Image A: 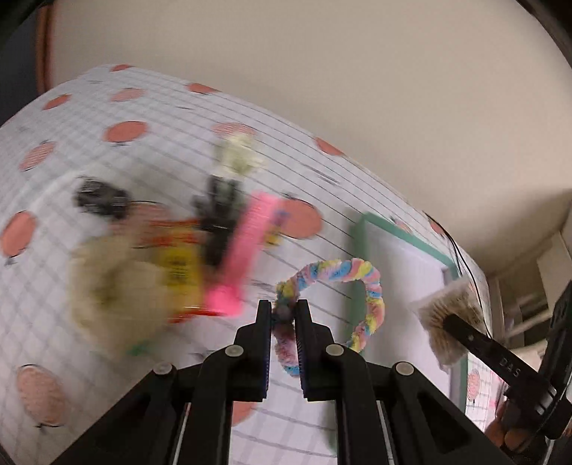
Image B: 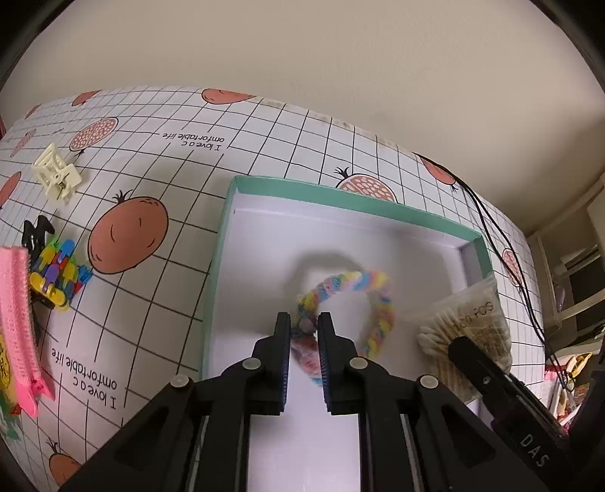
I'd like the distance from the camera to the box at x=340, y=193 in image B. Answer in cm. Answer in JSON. {"result_cm": 14.9}
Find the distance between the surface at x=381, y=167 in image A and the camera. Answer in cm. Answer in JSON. {"result_cm": 47.2}
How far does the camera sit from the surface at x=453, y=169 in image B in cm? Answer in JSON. {"result_cm": 31.3}
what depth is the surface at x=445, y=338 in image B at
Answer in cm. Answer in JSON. {"result_cm": 12.6}
